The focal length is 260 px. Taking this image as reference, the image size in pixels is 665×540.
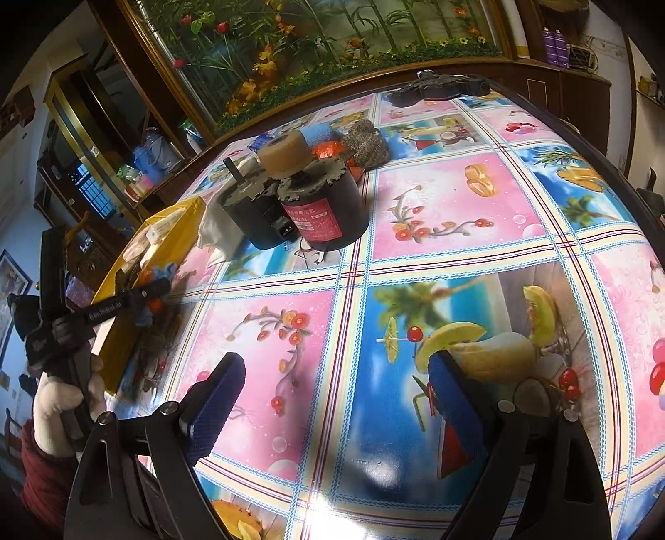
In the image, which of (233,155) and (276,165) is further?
(233,155)

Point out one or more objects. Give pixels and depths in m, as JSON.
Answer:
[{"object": "yellow box", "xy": [175, 233], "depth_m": 0.286}]

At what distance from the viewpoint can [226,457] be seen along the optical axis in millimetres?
121

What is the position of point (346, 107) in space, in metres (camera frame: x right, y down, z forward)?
(0.021, -0.406, 0.485)

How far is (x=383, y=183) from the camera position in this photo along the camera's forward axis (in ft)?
0.752

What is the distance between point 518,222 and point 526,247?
0.025 metres

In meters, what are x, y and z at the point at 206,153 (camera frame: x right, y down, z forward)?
(-0.833, -0.838, 1.322)

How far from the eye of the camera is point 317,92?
1017 millimetres

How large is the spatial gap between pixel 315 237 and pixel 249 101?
145.5 centimetres

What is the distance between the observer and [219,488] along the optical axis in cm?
10.8

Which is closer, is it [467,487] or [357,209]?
[467,487]

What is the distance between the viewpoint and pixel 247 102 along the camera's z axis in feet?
3.693

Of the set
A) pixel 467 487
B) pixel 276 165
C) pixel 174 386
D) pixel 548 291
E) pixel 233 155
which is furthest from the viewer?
pixel 233 155

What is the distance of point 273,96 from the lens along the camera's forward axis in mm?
1101

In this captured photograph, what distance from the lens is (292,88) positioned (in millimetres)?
1068

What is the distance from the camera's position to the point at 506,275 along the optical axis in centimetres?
12.6

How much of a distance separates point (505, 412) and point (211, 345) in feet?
0.654

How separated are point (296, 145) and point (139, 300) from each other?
204mm
